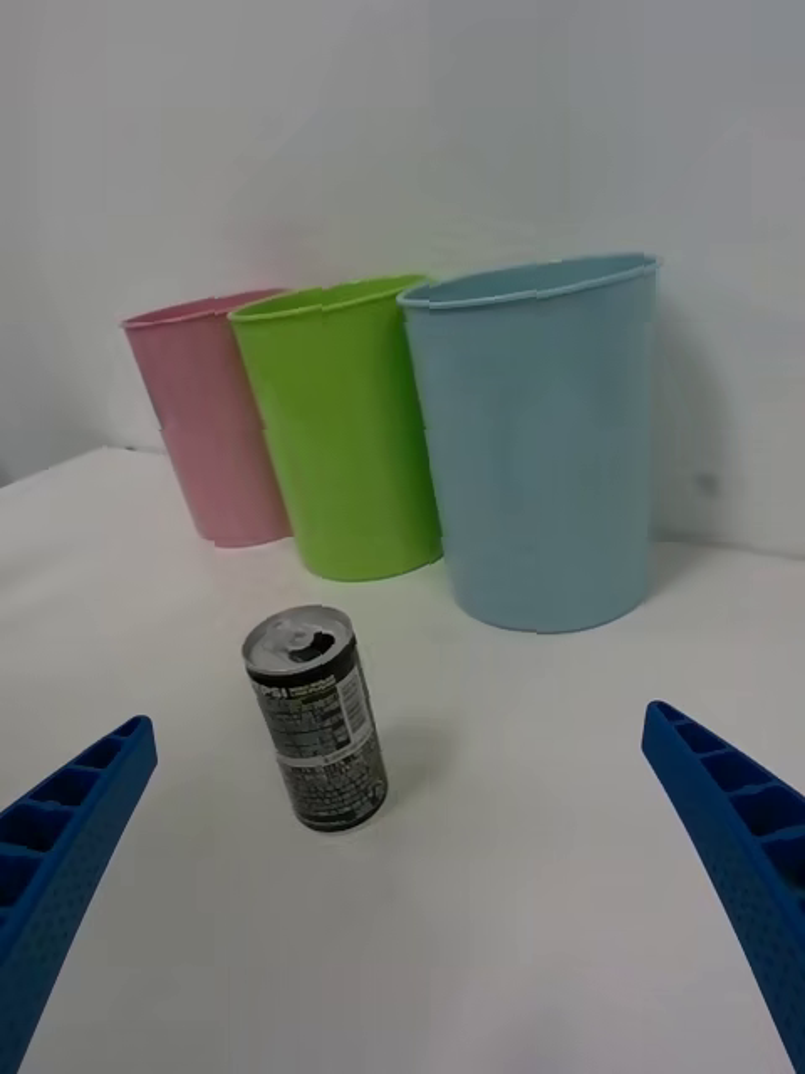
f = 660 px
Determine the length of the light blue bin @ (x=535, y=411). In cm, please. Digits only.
27

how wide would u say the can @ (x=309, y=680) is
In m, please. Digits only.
0.05

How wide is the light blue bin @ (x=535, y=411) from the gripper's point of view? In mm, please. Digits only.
140

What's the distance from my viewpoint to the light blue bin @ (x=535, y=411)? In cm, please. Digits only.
38

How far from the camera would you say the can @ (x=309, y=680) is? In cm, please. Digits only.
29

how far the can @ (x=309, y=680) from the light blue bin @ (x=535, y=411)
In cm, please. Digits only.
20

